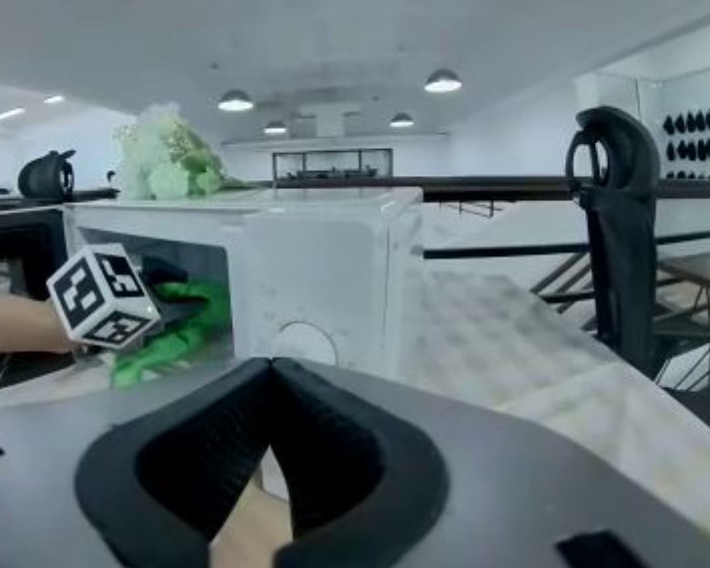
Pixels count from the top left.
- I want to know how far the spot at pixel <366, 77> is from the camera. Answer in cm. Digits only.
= 502.8
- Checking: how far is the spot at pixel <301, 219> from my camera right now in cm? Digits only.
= 16.2
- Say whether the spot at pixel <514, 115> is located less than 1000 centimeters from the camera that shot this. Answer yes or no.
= Yes
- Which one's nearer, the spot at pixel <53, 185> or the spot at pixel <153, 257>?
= spot at pixel <153, 257>
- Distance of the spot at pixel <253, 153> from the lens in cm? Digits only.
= 743.2
